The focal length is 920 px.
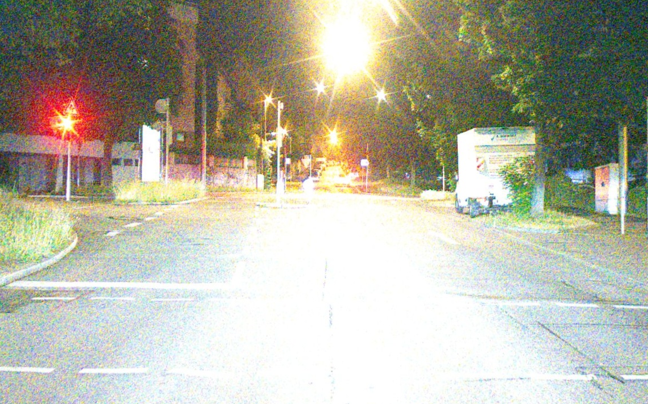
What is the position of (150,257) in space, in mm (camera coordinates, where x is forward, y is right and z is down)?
(16288, -3031, 929)

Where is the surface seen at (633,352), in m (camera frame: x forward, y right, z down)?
(8.07, 2.73, 1.27)

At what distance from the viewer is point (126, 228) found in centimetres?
2340

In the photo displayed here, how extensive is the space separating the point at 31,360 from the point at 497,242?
1528cm

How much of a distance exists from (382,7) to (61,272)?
33.2m

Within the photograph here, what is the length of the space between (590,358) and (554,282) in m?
5.84

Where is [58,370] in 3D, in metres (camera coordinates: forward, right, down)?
(7.25, -2.05, 1.24)

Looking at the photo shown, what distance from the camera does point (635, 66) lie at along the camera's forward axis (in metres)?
25.3

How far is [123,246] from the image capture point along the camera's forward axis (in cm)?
1851

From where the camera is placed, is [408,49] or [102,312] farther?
[408,49]

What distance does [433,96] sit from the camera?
146ft

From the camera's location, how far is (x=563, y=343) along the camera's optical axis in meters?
8.49

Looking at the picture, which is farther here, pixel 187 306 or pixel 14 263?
pixel 14 263

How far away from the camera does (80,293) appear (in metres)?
11.7

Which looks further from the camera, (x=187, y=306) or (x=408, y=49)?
(x=408, y=49)

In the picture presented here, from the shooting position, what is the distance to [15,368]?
23.8 ft

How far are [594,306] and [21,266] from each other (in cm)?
817

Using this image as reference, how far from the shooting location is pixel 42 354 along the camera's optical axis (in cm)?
790

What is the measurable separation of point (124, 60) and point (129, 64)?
0.86 meters

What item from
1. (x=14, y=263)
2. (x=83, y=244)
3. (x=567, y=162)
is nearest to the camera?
(x=14, y=263)

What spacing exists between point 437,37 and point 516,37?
53.8 feet

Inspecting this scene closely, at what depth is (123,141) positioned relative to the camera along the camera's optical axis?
54.4 meters

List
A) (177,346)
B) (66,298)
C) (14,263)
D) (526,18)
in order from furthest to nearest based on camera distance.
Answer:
(526,18)
(14,263)
(66,298)
(177,346)
